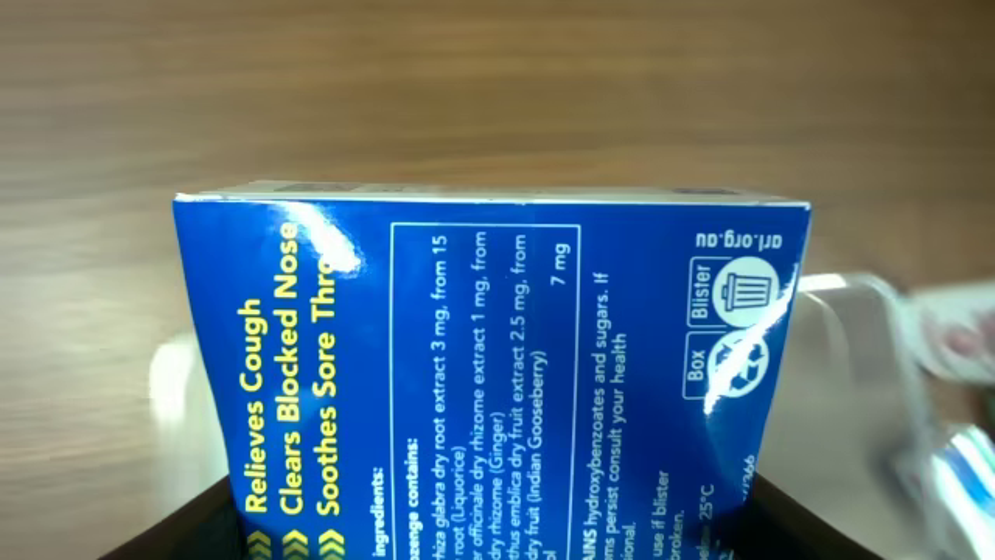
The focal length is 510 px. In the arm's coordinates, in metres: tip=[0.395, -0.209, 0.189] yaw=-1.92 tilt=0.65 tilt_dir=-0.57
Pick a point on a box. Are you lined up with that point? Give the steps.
Box: pixel (492, 355)
Where the gripper would land, going straight down: (495, 460)
Error right in the picture ~ -0.006 m
Error up in the picture ~ 0.019 m
Picture right, in the arm's axes = (cos(yaw), sin(yaw)) = (cos(-1.92), sin(-1.92)) = (-0.342, -0.940)
Picture up, in the arm's axes = (-sin(yaw), cos(yaw)) = (0.940, -0.342)
Move = error right * picture right + error up * picture up = -0.006 * (-0.342, -0.940) + 0.019 * (0.940, -0.342) = (0.020, -0.001) m
Target = tip + move = (0.395, -0.209) + (0.020, -0.001) = (0.415, -0.210) m
Length of the move = sqrt(0.020**2 + (-0.001)**2) = 0.02002 m
Lined up (within 0.02 m)? 0.02002 >= 0.02, so no
